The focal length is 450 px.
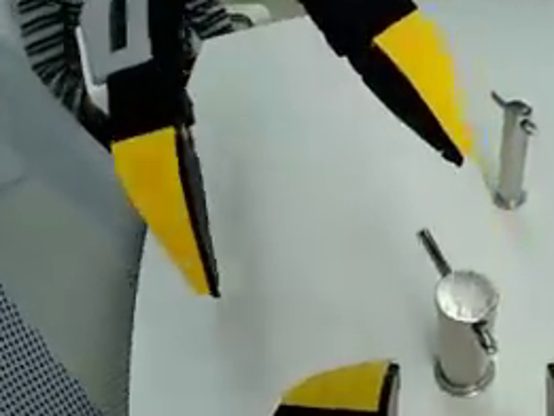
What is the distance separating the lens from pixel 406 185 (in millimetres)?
257

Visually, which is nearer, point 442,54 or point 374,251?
point 442,54

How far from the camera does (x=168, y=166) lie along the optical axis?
0.122 metres

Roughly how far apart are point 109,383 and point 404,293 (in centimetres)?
17.8

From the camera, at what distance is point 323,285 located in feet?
0.740

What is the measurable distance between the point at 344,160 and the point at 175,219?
185 millimetres

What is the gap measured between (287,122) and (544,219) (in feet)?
0.649

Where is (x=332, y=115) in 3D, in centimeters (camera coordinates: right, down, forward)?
(4.0, -6.8, 32.8)

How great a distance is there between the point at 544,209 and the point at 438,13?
0.948 ft

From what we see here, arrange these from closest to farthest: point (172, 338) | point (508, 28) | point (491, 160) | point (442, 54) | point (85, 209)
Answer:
point (442, 54) → point (172, 338) → point (491, 160) → point (85, 209) → point (508, 28)

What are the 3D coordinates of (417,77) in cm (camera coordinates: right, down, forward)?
(4.1, -3.9, 12.5)

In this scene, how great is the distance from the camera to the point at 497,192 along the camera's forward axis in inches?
8.90

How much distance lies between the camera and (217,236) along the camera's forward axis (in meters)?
0.271

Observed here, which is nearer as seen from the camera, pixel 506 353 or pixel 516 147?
pixel 506 353

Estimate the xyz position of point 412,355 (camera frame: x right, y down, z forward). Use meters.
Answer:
(0.056, 0.066, 0.185)

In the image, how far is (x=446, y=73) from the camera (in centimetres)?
12.6

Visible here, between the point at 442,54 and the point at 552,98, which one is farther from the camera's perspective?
the point at 552,98

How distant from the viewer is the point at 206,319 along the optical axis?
0.232m

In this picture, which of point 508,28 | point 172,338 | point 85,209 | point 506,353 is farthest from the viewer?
point 508,28

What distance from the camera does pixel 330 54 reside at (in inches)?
15.73

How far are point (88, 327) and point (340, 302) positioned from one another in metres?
0.150

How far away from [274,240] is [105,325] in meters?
0.119

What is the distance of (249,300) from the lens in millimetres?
233
